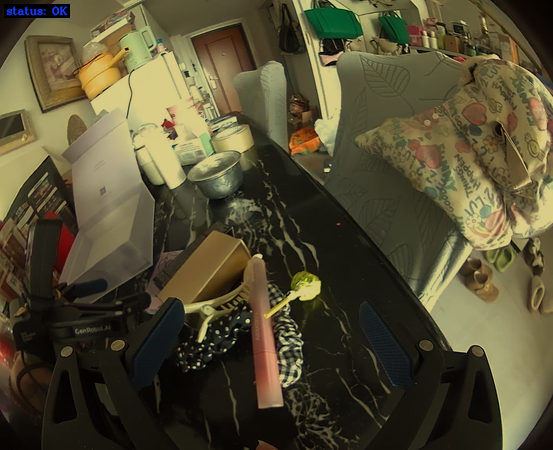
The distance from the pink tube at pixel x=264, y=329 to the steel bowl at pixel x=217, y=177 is 0.24 m.
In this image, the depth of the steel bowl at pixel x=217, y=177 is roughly 0.31 m.
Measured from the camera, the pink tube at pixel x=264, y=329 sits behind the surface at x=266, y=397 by 0.04 m.
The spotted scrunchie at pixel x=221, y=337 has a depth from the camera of 0.15 m.
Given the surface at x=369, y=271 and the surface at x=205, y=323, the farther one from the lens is the surface at x=369, y=271.
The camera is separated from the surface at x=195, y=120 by 0.45 m.
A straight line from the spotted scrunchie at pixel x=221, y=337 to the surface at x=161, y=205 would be 0.36 m long.
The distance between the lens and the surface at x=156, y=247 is 0.32 m.
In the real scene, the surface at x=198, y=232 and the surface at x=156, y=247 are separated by 0.08 m, point to point.
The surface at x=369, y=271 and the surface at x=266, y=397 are 0.15 m apart.
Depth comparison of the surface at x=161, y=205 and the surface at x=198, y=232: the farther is the surface at x=161, y=205.
